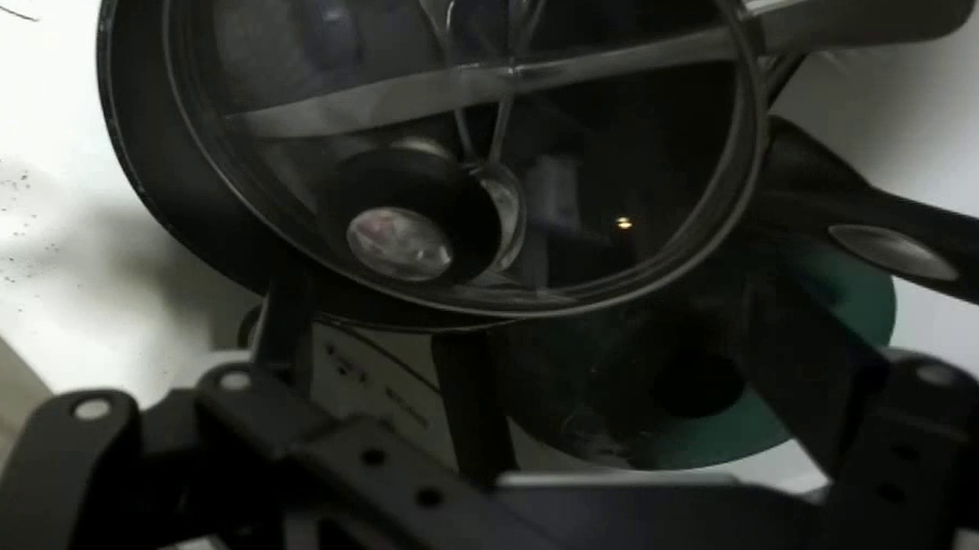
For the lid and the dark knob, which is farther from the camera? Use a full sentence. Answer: Comparing the lid with the dark knob, the object at greater depth is the lid.
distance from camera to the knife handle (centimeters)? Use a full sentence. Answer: The range from the camera to the knife handle is 19.7 centimetres.
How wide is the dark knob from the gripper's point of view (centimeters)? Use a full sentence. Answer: From the image, the width of the dark knob is estimated at 4.9 centimetres.
